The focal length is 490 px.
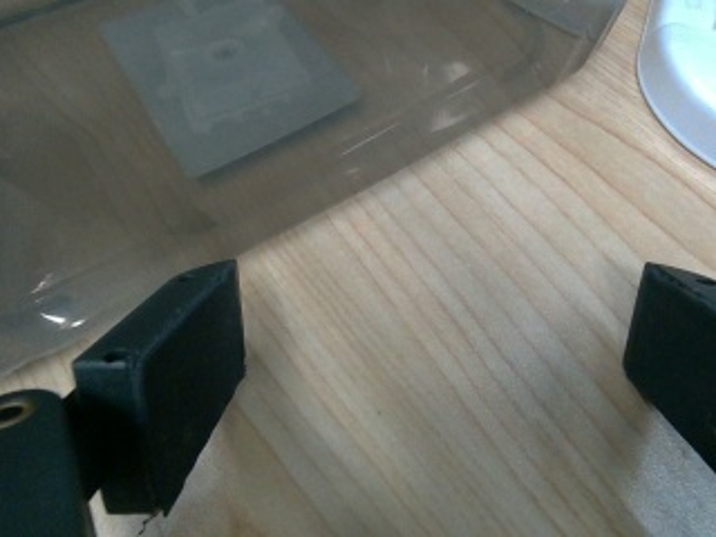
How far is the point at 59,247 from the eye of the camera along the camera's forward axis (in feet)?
0.347

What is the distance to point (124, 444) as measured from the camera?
6.4cm

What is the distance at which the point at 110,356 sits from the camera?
62 millimetres

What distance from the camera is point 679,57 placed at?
12.3 centimetres

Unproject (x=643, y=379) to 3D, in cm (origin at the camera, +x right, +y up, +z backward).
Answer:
(5.6, -2.2, -9.2)

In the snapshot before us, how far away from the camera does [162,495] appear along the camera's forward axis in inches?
2.62

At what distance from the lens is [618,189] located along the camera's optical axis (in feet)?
0.388

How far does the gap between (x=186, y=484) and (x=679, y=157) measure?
0.455ft

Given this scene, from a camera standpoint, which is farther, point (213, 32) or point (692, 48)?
point (213, 32)

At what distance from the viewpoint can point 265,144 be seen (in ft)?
0.429

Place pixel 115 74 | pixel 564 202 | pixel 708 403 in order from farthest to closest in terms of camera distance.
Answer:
pixel 115 74 → pixel 564 202 → pixel 708 403

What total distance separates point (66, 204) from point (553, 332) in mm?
112

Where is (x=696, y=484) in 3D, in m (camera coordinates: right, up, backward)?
(0.063, -0.040, -0.087)

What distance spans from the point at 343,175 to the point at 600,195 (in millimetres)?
65

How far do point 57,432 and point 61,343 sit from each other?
0.045 m

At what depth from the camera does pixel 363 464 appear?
9.3 cm

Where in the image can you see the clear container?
(193, 146)

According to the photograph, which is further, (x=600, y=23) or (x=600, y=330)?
(x=600, y=23)
